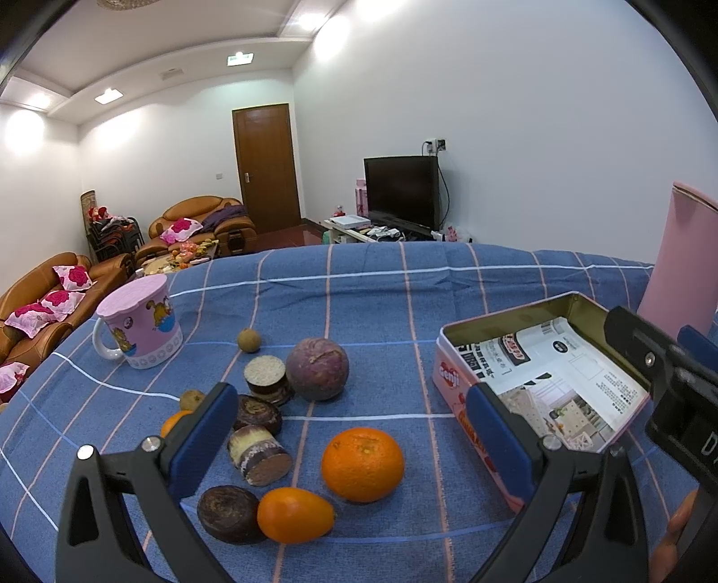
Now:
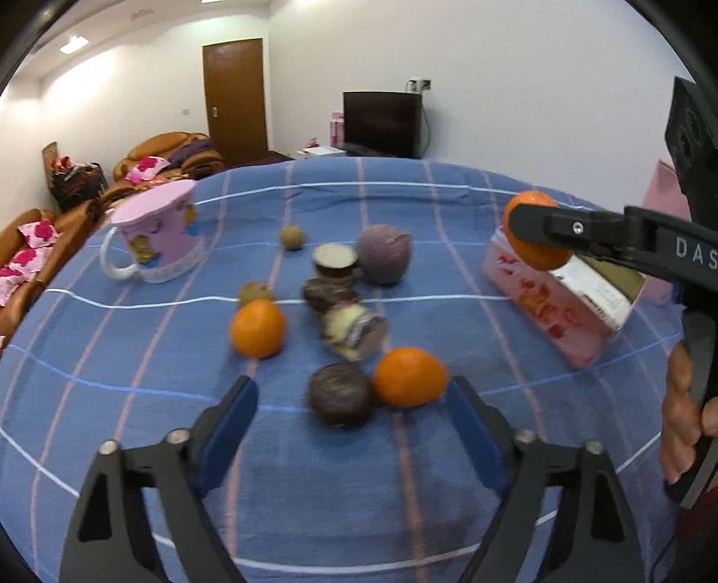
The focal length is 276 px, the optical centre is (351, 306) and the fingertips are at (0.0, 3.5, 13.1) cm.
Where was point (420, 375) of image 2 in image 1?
[297, 519]
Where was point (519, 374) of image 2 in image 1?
[443, 519]
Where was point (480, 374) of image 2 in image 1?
[392, 516]
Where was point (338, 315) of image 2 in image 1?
[239, 440]
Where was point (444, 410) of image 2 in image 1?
[331, 549]
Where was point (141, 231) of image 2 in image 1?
[117, 325]
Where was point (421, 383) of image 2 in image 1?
[297, 527]
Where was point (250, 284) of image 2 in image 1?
[188, 393]
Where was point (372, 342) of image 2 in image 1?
[270, 470]
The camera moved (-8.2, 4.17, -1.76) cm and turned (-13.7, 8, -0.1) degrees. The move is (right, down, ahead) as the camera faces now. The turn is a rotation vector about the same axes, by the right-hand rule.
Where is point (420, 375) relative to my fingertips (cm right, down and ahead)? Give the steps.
Same point in image 1: (297, 519)
Lens distortion: too large to triangulate
Depth by eye ≈ 13.6 cm
Right of the camera ≈ 3.6 cm
Down from the camera ≈ 3.5 cm
From the fingertips = (right, down, depth) - fingertips = (3.6, 3.5, 13.6) - (0.0, 3.5, 13.1) = (3.6, 0.0, 0.5) cm
Would the fingertips close on that exact spot? maybe
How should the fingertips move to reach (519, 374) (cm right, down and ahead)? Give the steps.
Same point in image 1: (443, 519)
Lens distortion: too large to triangulate
Depth by eye ≈ 16.2 cm
Right of the camera ≈ 11.7 cm
Down from the camera ≈ 4.7 cm
From the fingertips = (right, down, depth) - fingertips = (11.7, 4.7, 16.2) - (0.0, 3.5, 13.1) = (11.7, 1.2, 3.1) cm
Would the fingertips close on that exact spot? no
